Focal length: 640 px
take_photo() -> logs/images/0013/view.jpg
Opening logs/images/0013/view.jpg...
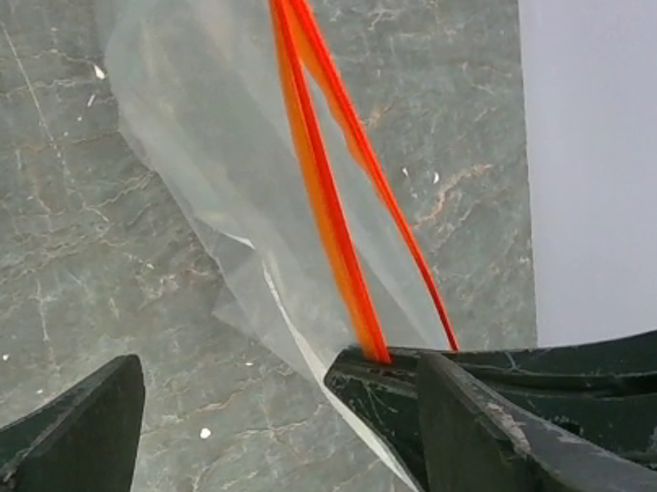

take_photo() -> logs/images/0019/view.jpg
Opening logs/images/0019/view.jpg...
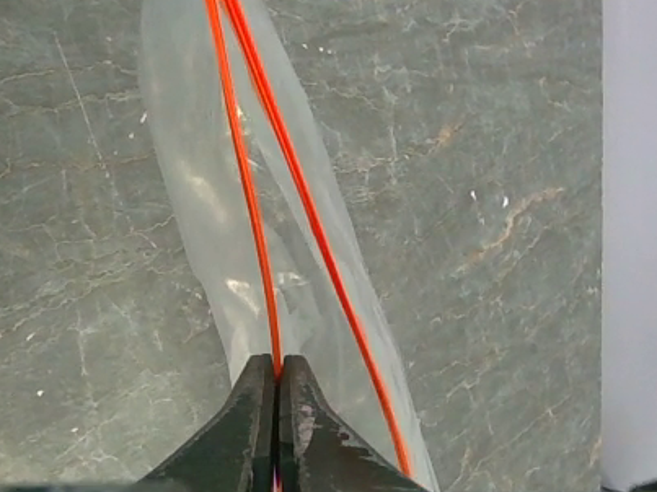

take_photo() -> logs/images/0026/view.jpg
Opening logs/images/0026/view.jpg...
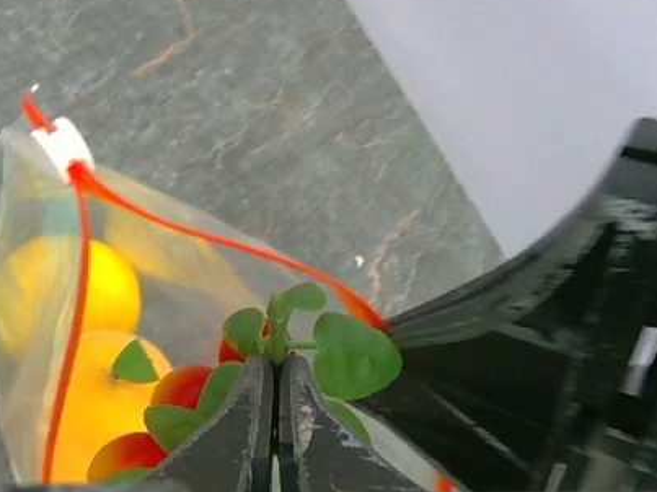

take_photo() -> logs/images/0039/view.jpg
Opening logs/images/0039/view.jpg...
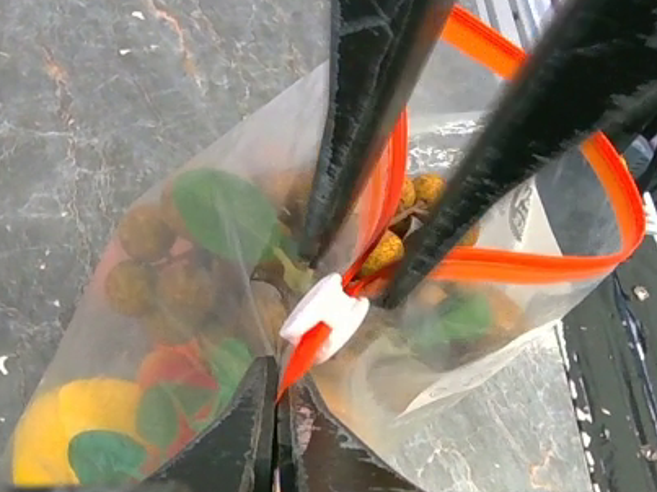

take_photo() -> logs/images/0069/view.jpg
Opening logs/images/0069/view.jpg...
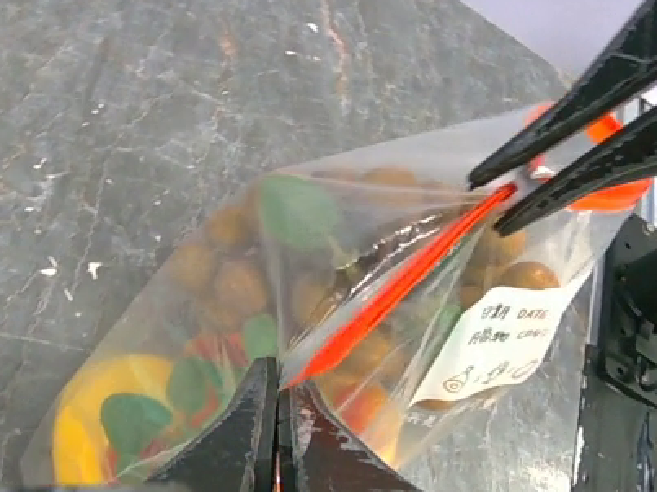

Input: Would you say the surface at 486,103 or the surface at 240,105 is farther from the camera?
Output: the surface at 486,103
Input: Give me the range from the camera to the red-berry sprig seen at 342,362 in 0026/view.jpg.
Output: 16.8 cm
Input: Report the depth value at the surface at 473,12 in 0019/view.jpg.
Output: 52.6 cm
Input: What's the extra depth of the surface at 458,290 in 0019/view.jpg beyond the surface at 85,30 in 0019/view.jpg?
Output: 20.4 cm
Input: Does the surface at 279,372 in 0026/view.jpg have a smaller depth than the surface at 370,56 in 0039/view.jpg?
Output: no
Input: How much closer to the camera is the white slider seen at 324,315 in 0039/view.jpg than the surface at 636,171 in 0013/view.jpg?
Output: 56.1 cm
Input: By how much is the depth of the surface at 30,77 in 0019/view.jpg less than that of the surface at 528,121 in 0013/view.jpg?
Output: 45.4 cm
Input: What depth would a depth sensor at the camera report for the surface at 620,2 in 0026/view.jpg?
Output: 56.8 cm
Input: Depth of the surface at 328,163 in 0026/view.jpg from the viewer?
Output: 58.4 cm
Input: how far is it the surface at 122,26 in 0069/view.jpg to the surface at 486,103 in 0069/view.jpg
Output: 34.5 cm
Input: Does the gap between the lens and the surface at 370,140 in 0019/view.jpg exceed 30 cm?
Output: yes
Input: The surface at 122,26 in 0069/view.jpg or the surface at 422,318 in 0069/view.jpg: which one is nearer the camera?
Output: the surface at 422,318 in 0069/view.jpg
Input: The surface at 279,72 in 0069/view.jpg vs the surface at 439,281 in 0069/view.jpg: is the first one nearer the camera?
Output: no
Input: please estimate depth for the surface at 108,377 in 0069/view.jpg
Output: 32.8 cm
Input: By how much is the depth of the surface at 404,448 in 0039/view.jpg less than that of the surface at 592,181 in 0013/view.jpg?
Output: 35.4 cm
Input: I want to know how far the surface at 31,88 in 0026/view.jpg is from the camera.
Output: 44.8 cm
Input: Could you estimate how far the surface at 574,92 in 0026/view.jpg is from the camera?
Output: 61.4 cm
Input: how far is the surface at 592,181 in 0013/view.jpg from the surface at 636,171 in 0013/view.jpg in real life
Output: 4.5 cm
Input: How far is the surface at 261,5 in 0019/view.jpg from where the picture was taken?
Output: 37.9 cm
